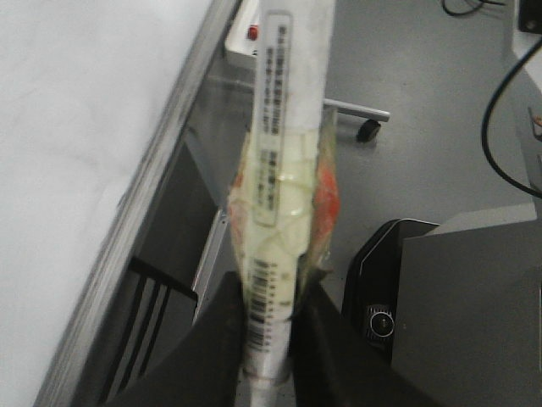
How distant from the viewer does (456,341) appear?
0.615 m

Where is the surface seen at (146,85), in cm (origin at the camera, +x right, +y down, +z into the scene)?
(-8.3, -6.8, 28.1)

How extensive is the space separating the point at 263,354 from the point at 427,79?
4.409 ft

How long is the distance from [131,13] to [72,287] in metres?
0.175

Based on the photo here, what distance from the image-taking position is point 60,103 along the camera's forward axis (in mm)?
239

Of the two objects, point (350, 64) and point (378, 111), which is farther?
point (350, 64)

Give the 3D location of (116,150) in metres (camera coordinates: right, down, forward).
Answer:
(-0.097, -0.023, 0.263)

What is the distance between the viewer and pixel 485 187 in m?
1.169

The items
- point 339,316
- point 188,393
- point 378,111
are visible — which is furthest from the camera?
point 378,111

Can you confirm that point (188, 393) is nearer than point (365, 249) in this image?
Yes

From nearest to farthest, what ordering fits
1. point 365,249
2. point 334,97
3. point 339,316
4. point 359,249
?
point 339,316 → point 365,249 → point 359,249 → point 334,97

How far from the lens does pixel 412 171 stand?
118.7 cm

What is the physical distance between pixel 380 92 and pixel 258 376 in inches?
50.02

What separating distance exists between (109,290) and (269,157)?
0.205 meters

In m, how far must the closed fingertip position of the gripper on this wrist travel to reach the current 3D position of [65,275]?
0.169

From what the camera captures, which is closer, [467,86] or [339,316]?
[339,316]

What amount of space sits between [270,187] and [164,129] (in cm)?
21.7

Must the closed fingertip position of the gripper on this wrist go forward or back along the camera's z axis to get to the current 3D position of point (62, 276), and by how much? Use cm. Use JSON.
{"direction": "forward", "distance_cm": 12.0}

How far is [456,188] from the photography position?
1.168 metres

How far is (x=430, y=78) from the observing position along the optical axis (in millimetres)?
1298

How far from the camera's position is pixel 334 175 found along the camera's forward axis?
0.099 m

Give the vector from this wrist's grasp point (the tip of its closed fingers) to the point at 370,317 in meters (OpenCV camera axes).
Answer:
(0.200, 0.232, 0.732)

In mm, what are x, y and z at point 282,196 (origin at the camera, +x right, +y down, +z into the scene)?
(2, 2, 87)

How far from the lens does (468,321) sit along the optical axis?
0.599m

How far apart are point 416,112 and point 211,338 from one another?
1.281 metres

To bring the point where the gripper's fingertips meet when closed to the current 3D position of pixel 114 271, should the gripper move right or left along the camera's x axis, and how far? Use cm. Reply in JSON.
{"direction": "left", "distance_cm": 9.5}

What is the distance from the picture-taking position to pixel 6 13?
0.722 feet
